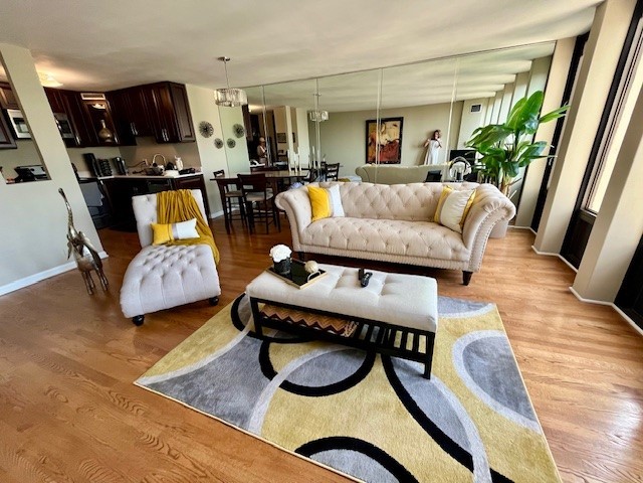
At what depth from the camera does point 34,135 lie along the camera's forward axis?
2.71 meters

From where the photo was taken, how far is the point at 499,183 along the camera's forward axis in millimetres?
3133

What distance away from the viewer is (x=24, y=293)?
262cm

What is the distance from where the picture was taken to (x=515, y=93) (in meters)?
3.97

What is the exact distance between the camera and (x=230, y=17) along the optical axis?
2.24 metres

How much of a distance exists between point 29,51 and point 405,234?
432 cm

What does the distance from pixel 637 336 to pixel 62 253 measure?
18.0 feet

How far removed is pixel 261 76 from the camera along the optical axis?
4.15 metres

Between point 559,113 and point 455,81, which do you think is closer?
point 559,113

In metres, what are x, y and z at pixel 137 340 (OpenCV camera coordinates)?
(-1.35, 0.72, 1.85)

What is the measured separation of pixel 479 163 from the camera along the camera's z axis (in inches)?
144

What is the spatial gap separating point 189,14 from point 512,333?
356cm

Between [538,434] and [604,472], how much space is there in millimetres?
213

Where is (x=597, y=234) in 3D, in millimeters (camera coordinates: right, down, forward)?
(2190, -52, 2014)

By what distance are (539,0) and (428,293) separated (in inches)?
107

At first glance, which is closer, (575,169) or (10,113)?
(575,169)

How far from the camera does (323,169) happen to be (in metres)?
5.22

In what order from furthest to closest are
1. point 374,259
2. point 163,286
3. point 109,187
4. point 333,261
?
1. point 109,187
2. point 333,261
3. point 374,259
4. point 163,286

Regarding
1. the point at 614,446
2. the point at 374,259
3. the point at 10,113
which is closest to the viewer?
the point at 614,446

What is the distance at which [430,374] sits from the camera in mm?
1438

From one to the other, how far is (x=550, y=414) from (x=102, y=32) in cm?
439

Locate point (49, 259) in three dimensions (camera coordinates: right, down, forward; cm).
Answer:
(-317, 21, 296)
